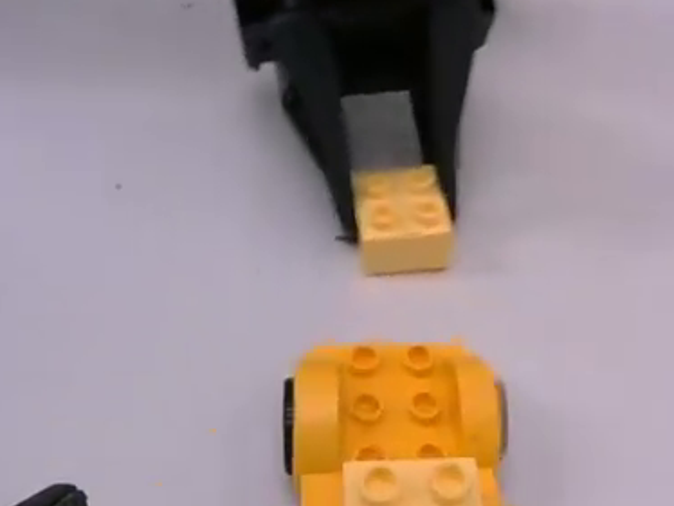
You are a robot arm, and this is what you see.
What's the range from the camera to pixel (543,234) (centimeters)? 27.4 centimeters
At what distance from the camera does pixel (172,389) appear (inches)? 8.8 inches
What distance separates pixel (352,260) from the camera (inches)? 10.3 inches
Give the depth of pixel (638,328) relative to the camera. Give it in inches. 9.6 inches
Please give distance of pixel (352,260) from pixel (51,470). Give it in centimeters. 11.7 centimeters
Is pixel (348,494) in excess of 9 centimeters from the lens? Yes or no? yes
